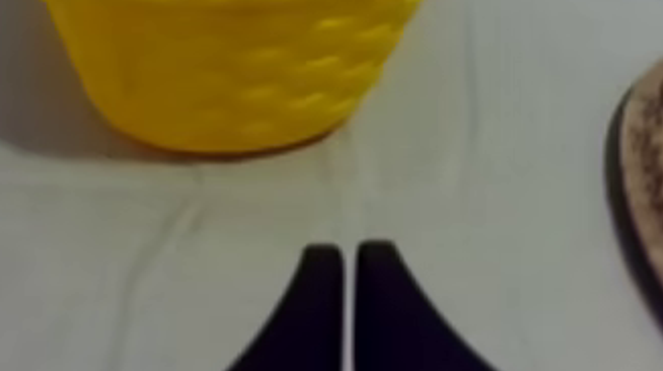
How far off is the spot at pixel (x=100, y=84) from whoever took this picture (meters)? About 0.346 meters.
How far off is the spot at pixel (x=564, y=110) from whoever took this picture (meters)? About 0.443 meters.
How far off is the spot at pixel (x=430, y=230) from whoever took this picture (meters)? About 0.371 meters.
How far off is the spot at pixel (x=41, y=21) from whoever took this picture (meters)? About 0.450 meters.
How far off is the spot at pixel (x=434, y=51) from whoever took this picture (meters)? About 0.470 meters.
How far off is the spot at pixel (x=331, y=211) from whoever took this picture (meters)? About 0.372 meters.
